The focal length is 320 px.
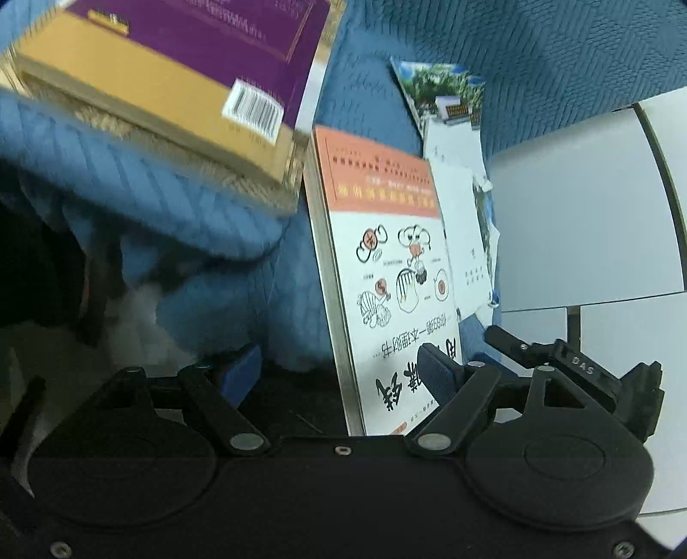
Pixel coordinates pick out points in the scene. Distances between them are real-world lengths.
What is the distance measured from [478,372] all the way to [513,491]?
0.181ft

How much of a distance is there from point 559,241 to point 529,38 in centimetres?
35.3

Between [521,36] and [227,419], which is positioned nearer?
[227,419]

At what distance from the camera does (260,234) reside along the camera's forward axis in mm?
160

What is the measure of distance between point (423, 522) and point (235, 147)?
15.4cm

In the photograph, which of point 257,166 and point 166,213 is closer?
point 166,213

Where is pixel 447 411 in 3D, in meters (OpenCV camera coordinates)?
(0.026, 0.034, 0.073)

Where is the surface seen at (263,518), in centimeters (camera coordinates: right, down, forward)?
(-1.3, 3.9, 4.0)

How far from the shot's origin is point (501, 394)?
8.6cm

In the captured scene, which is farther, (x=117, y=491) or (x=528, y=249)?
(x=528, y=249)

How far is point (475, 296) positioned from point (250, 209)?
0.292 metres

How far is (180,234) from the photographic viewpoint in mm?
130

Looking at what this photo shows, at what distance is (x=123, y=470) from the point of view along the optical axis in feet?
0.141

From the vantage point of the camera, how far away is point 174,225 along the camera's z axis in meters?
0.127

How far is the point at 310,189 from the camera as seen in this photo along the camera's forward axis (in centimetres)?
18.8

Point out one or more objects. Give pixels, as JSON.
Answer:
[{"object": "cartoon book", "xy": [386, 267]}, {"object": "purple book", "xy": [187, 60]}]

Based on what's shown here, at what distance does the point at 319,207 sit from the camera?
0.189 meters

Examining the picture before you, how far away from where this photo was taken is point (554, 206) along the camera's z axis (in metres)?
0.501
